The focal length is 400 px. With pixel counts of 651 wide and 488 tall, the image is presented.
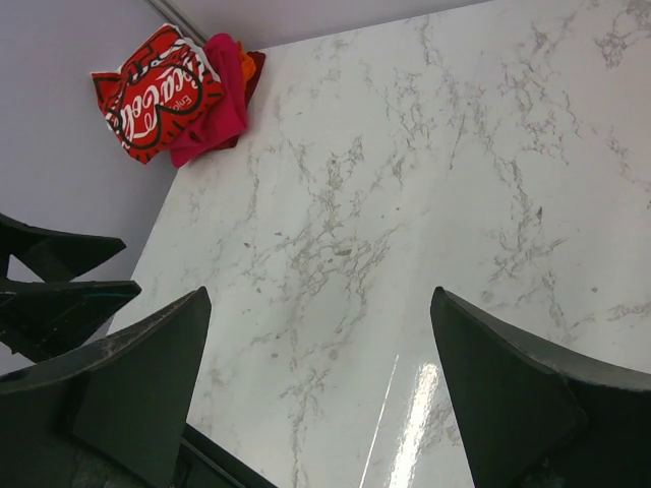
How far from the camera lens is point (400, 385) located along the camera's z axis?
43.6cm

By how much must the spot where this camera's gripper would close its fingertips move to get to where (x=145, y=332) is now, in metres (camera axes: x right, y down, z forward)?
(-0.043, 0.002, -0.048)

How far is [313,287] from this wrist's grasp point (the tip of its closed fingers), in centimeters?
39.9

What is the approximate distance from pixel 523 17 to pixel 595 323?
0.405 metres

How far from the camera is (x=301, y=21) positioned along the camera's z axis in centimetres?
73.5

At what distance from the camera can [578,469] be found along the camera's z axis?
0.220 feet

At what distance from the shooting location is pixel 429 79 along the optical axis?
0.566 meters

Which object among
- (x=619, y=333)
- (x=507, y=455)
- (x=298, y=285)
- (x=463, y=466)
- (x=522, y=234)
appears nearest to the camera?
(x=507, y=455)

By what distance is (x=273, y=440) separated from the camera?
497 millimetres

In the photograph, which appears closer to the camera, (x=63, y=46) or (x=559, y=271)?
(x=559, y=271)

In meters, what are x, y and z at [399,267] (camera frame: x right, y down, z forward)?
(0.093, 0.028, 0.488)

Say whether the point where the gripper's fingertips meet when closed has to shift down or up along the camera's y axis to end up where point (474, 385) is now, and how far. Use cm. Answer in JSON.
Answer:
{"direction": "down", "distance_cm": 1.8}

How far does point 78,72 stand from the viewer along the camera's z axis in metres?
0.721

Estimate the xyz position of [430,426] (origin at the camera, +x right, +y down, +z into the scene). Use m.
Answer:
(0.110, 0.186, 0.405)

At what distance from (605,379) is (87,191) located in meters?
0.869

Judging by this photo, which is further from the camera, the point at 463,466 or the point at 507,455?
the point at 463,466

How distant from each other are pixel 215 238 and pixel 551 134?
1.724ft

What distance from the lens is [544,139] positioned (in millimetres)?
447

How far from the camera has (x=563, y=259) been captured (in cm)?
39.4

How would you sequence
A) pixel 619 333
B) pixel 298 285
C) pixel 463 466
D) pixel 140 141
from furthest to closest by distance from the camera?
pixel 140 141 → pixel 298 285 → pixel 463 466 → pixel 619 333

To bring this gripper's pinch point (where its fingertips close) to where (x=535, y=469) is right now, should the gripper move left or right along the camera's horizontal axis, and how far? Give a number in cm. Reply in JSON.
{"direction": "right", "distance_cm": 4.4}

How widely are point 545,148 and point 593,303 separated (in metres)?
0.179

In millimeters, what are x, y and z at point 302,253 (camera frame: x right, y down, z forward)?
(-30, 13, 577)

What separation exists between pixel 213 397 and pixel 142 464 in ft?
1.704

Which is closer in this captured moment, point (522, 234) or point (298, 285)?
point (522, 234)

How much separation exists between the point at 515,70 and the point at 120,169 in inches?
28.59

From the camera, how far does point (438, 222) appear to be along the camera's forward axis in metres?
0.481
